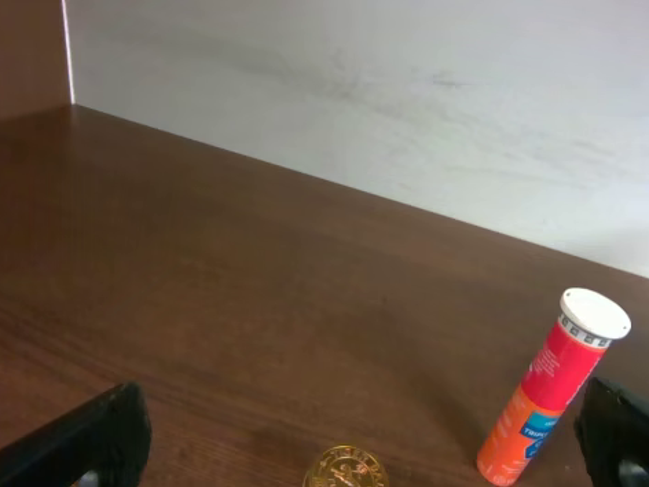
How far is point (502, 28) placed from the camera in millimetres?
495

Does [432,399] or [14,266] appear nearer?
[432,399]

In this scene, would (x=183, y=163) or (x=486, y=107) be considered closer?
(x=486, y=107)

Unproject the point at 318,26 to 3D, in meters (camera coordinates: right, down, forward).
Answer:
(-0.007, -0.269, 0.558)

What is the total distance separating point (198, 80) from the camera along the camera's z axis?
63.5 centimetres

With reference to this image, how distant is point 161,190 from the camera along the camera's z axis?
529 millimetres

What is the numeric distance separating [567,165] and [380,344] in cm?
36.0

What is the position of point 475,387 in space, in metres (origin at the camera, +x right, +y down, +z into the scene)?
(0.118, 0.113, 0.340)

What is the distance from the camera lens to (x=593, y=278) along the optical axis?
0.535 meters

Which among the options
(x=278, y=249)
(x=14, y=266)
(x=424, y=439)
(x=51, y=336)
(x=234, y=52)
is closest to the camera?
(x=424, y=439)

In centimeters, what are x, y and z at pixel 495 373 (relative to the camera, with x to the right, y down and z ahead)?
(14.2, 10.8, 35.7)

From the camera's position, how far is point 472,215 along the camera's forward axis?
0.602 m

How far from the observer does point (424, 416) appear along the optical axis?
0.308 m

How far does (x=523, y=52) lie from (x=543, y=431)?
0.435m

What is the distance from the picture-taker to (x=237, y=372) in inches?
12.54

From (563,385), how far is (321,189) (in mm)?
446

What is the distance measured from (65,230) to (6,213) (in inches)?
2.32

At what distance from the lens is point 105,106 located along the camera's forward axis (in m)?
0.701

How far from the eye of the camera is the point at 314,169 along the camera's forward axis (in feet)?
2.105

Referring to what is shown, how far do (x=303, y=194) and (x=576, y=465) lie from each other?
418 mm

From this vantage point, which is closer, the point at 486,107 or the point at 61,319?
the point at 61,319

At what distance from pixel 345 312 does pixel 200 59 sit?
0.427m

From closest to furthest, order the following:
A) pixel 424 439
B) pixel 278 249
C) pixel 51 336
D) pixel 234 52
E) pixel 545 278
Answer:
1. pixel 424 439
2. pixel 51 336
3. pixel 278 249
4. pixel 545 278
5. pixel 234 52
